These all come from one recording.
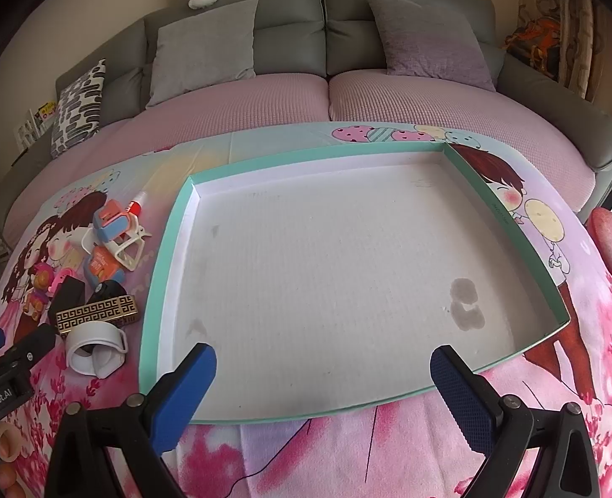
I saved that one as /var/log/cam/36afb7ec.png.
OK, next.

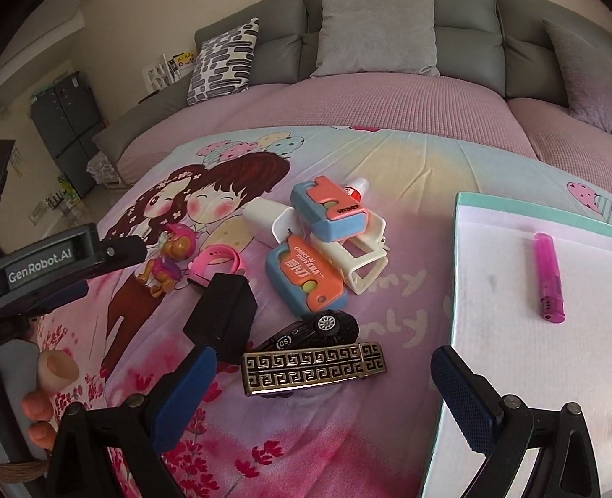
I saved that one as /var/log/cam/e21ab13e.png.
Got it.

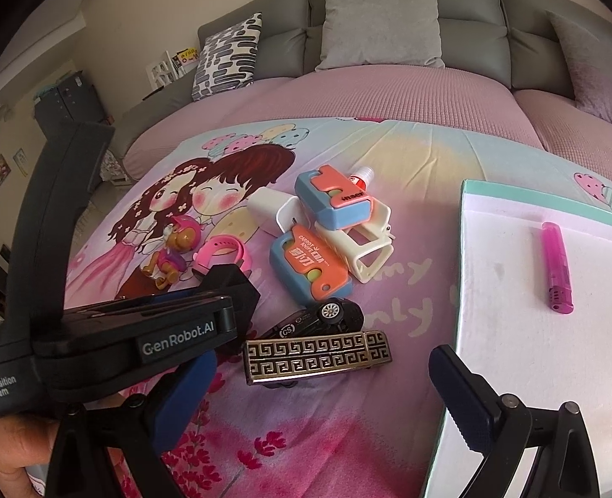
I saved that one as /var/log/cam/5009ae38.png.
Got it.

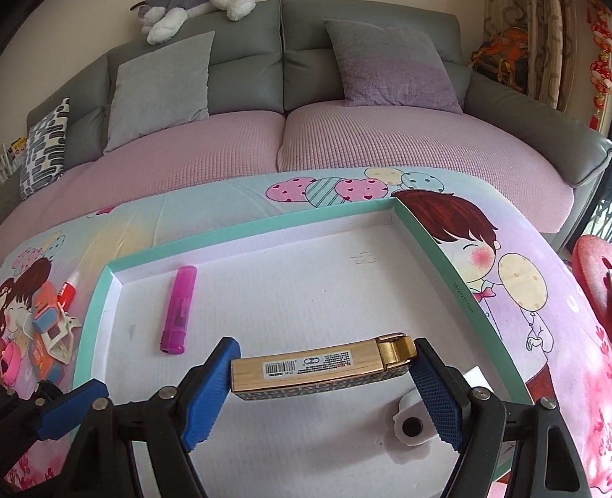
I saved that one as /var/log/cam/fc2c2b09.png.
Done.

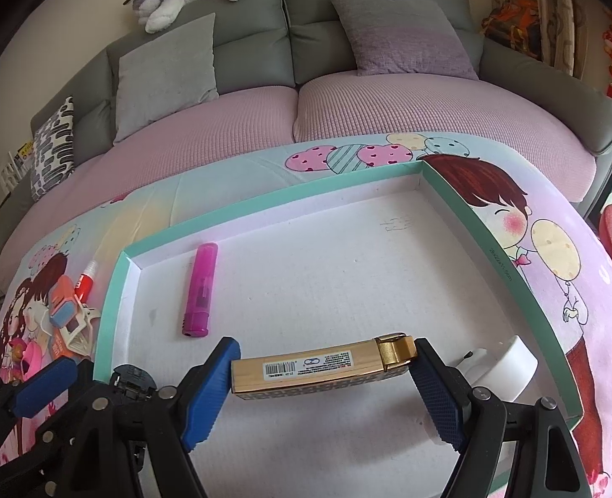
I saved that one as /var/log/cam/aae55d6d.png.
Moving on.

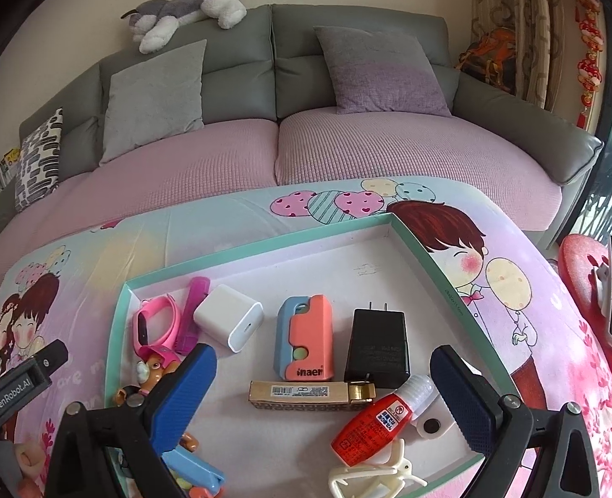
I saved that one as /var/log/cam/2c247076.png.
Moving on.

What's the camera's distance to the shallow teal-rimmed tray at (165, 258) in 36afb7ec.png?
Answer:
Somewhere near 18.7cm.
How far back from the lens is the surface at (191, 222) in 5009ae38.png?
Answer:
24.8cm.
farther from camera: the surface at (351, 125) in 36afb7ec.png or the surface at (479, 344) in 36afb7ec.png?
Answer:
My answer is the surface at (351, 125) in 36afb7ec.png.
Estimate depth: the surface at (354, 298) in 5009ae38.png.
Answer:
Somewhere near 17.1cm.
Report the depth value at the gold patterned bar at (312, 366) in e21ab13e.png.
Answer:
11.9cm.
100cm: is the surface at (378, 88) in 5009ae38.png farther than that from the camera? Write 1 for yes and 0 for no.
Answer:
0
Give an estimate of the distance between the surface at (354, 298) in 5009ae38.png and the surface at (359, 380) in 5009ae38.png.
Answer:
Roughly 5.7cm.
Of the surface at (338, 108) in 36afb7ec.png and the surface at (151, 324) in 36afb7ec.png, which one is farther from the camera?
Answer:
Probably the surface at (338, 108) in 36afb7ec.png.
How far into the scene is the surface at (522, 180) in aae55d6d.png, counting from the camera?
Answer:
Estimated at 20.8cm.
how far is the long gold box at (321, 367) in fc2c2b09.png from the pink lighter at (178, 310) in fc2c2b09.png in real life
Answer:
approx 13.2cm
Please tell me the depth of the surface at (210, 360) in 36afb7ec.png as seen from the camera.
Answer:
Looks like 10.1cm.
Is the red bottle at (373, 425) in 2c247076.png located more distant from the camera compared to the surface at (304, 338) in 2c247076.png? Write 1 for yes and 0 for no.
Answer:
0
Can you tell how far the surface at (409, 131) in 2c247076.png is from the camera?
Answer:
The surface at (409, 131) in 2c247076.png sits about 54.3cm away.
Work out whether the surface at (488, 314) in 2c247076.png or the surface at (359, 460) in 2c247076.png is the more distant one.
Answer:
The surface at (488, 314) in 2c247076.png is the farther one.
